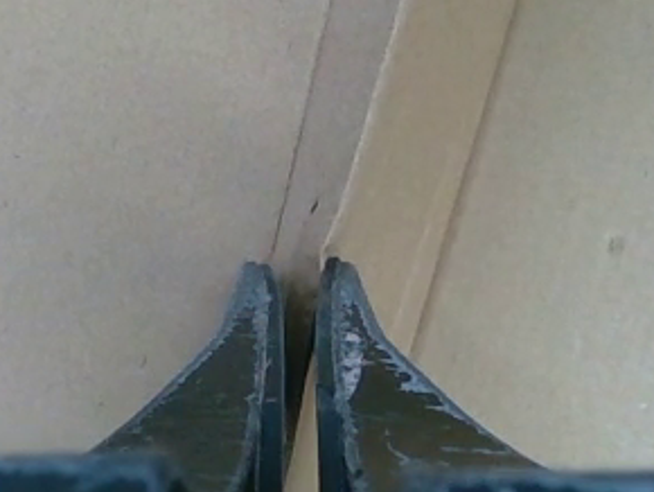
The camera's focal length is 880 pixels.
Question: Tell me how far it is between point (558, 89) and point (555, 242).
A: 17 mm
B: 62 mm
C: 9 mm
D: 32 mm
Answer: D

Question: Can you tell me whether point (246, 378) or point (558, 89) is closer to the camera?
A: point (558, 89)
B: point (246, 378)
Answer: B

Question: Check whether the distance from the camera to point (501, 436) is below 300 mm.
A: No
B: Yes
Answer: B

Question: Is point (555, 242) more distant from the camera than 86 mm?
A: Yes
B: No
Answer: A

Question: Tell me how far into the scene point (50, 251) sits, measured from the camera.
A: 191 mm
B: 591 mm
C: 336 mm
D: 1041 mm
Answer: A

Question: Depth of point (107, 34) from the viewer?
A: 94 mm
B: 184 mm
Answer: B

